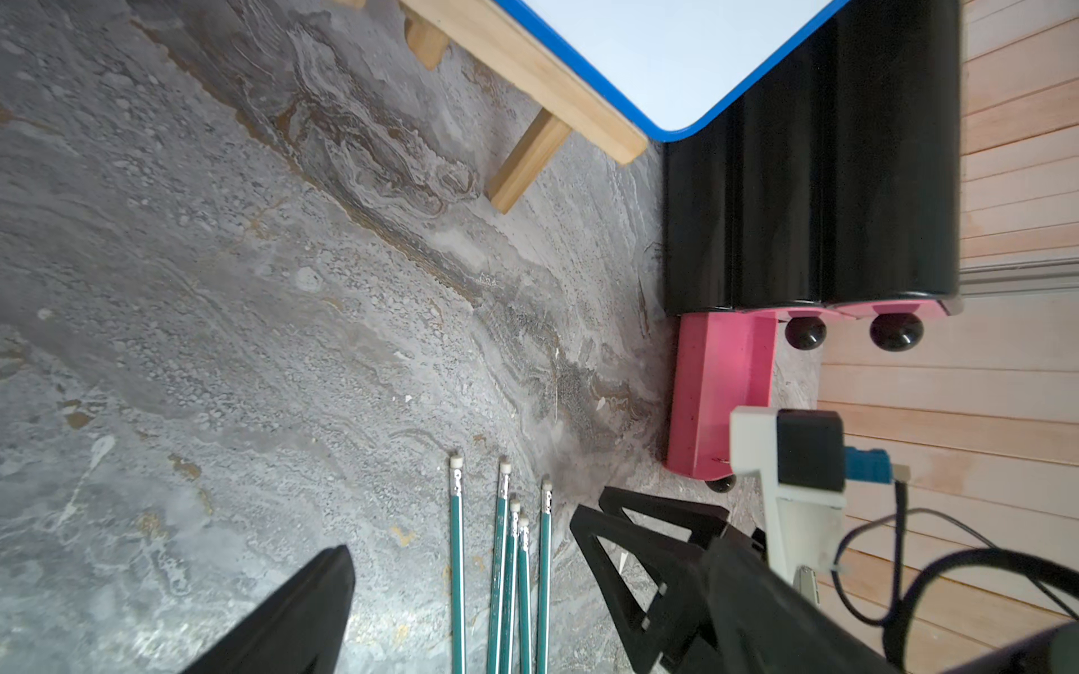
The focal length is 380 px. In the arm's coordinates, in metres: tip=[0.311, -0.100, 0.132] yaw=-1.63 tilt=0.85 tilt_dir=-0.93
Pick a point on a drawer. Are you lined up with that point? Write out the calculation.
Drawer: at (817, 176)
Going straight down, the gripper lands at: (372, 461)
Offset right in the picture: about 0.259 m
Offset up in the picture: about 0.166 m
Picture right, in the arm's axes = (cos(yaw), sin(yaw)) = (cos(-1.63), sin(-1.63)) = (-0.059, -0.998)
Picture up, in the arm's axes = (-sin(yaw), cos(yaw)) = (0.998, -0.059)
Move = offset right * picture right + offset up * picture up = 0.259 * (-0.059, -0.998) + 0.166 * (0.998, -0.059) = (0.150, -0.268) m
New position = tip + move = (0.311, -0.100) + (0.150, -0.268) = (0.461, -0.368) m
Distance to move = sqrt(0.150^2 + (-0.268)^2) = 0.307 m
Lined up (within 0.02 m)? 0.307 >= 0.02, so no
